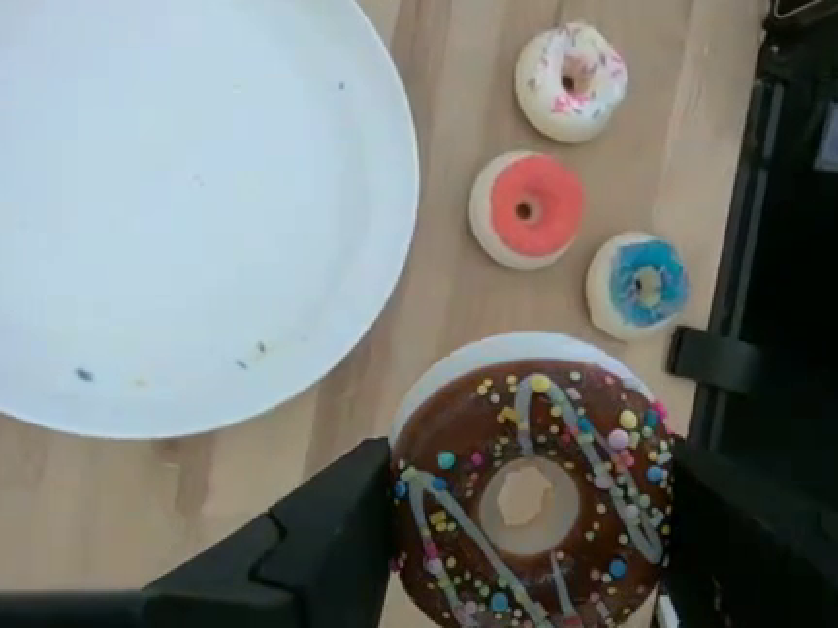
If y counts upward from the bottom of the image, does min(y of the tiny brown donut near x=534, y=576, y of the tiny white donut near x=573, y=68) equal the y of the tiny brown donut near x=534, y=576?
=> yes
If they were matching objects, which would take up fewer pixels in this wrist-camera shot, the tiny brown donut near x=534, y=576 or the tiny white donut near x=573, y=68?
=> the tiny white donut
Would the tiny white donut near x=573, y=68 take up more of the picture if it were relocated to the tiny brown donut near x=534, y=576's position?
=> yes
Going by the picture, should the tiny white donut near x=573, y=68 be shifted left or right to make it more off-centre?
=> right
